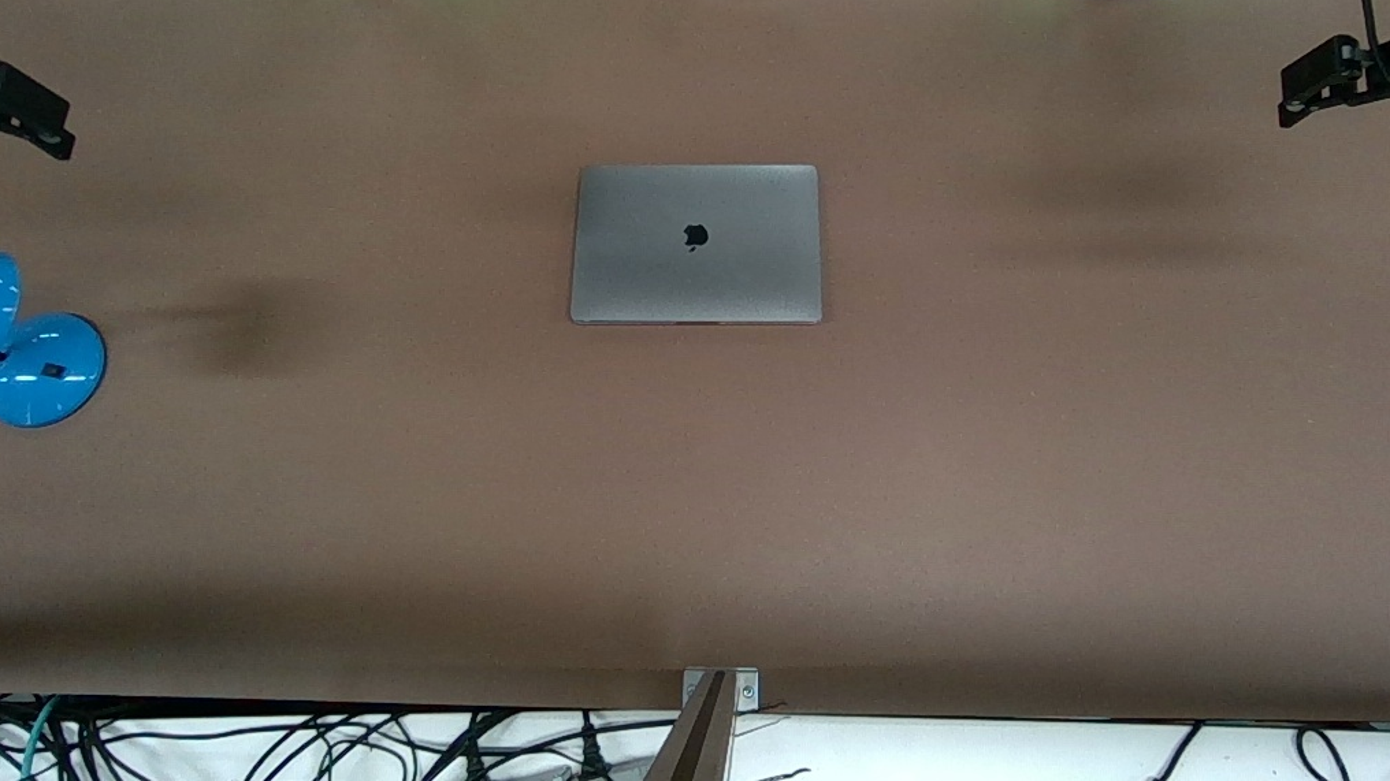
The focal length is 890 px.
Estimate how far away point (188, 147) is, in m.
1.168
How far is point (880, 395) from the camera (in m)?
1.067
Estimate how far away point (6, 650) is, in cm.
97.5
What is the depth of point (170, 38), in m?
1.222
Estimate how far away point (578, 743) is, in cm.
94.1
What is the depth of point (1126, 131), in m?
1.173
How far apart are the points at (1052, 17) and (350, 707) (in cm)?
121.6
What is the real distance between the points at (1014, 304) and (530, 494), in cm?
62.5
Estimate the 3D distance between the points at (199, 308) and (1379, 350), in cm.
144.4
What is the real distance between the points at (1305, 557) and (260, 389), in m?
1.227
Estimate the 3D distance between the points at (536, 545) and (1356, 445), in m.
0.959
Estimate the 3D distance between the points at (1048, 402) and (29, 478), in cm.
119.5
